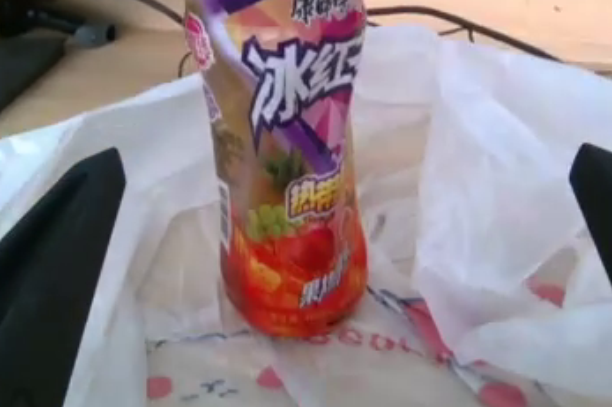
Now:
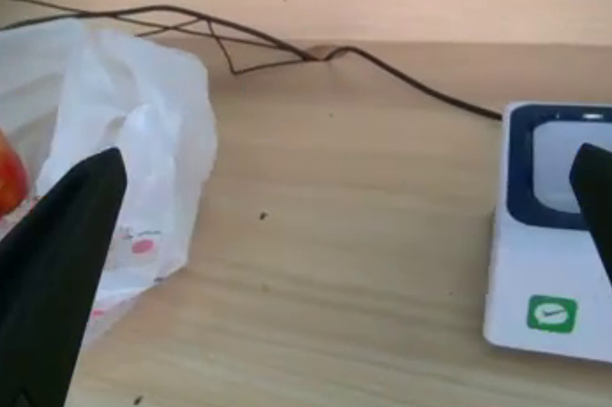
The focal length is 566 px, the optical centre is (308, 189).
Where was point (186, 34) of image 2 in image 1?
hidden
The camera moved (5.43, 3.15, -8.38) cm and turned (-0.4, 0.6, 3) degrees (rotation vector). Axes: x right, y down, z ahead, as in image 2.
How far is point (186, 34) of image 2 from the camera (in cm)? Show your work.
Same point in image 1: hidden, so can't triangulate
Depth by eye ≈ 69.0 cm
